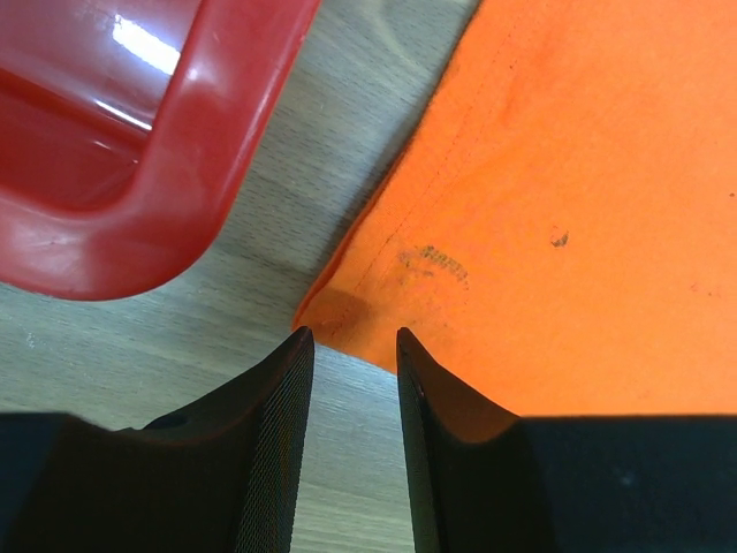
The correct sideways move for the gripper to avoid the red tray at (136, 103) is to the right.
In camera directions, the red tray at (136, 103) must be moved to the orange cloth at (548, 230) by 0.131 meters to the right, 0.030 meters down and 0.047 meters forward.
